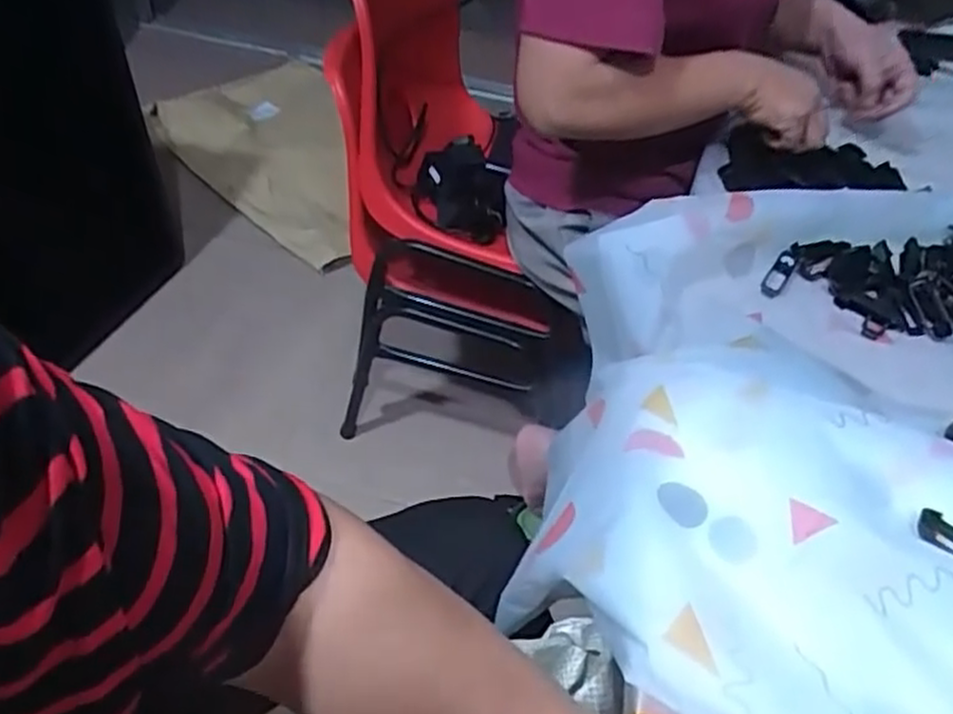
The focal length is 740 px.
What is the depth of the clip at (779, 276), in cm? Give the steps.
Opposite edges: (794, 252), (765, 295)
True size ≈ 4.3 cm
Size in the image = √((794 - 765)² + (295 - 252)²) = 52 px
Distance from the camera = focal length × true size / size in the image = 740 × 4.3 / 52 = 61.2 cm
